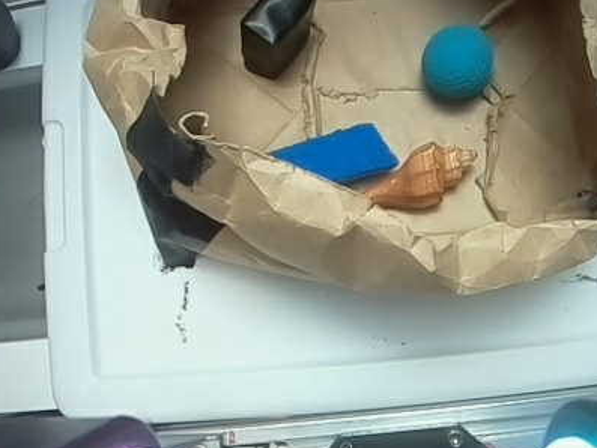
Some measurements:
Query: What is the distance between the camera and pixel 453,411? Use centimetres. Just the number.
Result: 28.0
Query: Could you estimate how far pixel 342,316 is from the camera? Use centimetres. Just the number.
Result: 29.4
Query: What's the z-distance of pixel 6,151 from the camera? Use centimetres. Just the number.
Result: 35.1
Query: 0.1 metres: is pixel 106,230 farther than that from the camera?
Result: Yes
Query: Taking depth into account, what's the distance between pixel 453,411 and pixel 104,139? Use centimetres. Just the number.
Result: 27.4
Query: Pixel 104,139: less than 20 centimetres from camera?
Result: No
